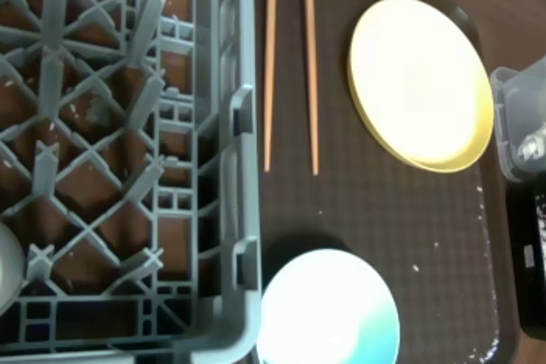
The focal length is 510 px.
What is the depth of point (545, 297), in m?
0.512
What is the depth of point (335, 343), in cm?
41.2
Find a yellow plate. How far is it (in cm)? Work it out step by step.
Position in the image: (420, 91)
Opposite edges: (378, 4), (460, 168)
Apparent size = sqrt((460 - 378)**2 + (168 - 4)**2) = 183 px
Physical size ~ 18.2 cm
Depth = focal length * physical size / apparent size = 510 * 18.2 / 183 = 50.7 cm
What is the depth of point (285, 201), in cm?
41.9
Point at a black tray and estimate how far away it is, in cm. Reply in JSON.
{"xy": [411, 218], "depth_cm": 48.5}
